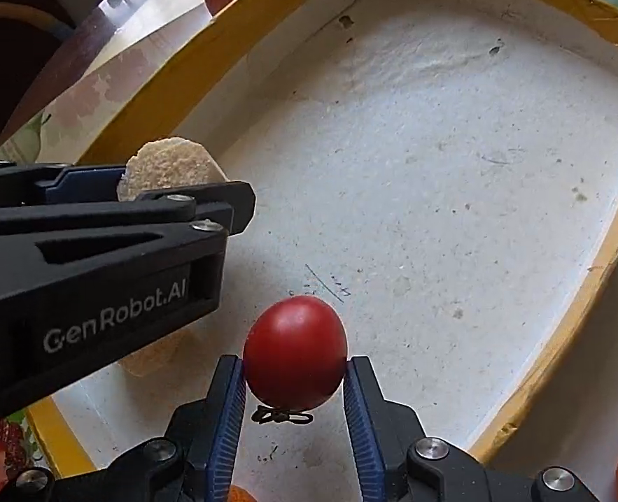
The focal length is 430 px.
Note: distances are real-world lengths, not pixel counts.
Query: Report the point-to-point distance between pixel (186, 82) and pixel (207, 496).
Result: About 7.1 in
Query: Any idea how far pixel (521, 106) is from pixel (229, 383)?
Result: About 6.8 in
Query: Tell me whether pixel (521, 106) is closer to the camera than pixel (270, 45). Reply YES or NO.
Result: YES
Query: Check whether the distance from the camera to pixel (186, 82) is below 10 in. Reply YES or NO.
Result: YES
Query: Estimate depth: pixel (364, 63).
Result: About 8.2 in
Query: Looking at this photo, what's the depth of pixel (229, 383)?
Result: About 4.1 in
